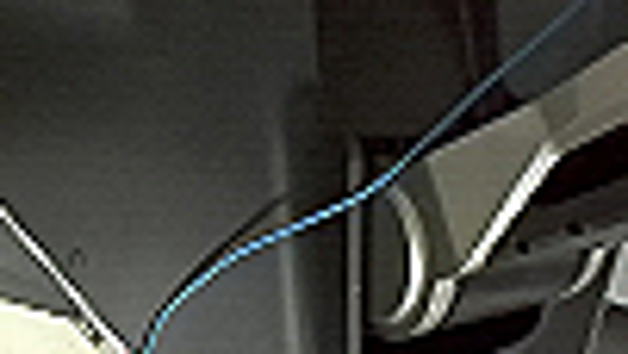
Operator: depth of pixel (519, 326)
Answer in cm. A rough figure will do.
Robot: 50
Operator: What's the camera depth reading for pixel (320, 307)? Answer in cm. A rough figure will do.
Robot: 39
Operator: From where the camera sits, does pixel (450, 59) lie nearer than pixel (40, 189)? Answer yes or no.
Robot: No.
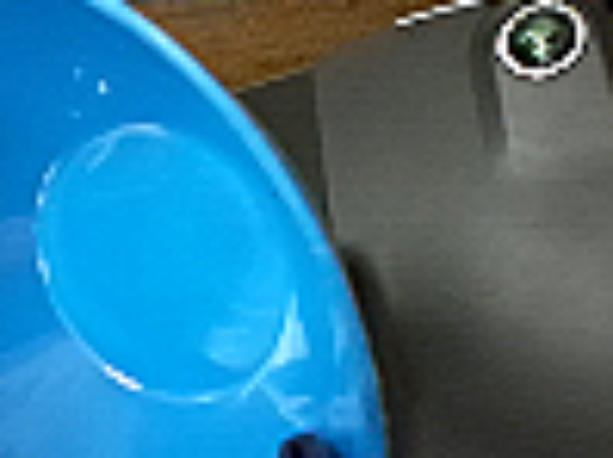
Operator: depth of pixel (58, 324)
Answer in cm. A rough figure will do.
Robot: 21
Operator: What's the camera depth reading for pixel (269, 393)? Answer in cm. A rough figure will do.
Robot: 17
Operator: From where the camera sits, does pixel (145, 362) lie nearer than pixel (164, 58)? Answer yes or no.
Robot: No.
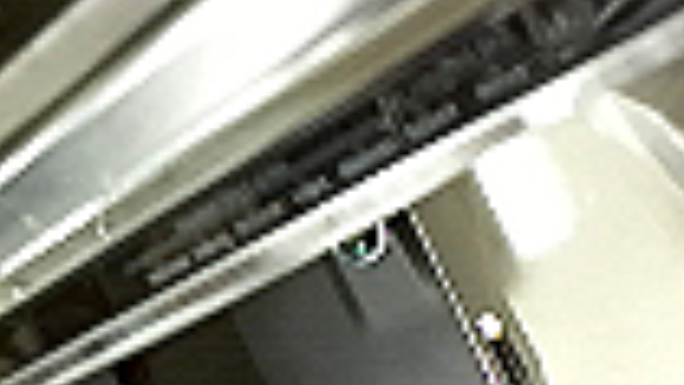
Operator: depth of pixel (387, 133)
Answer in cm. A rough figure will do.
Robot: 17
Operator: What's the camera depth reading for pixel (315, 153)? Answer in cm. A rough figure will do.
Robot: 17
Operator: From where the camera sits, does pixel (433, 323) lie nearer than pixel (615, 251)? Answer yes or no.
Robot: Yes.
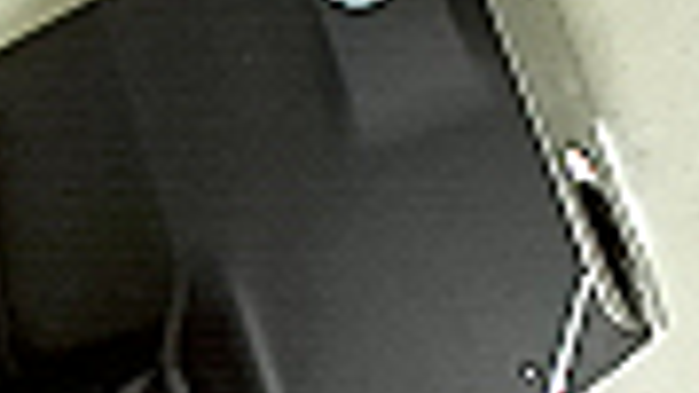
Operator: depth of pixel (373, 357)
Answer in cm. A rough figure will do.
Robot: 40
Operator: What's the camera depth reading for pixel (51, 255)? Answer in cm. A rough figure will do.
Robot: 52
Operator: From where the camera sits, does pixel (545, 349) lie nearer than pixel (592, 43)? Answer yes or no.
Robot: Yes.
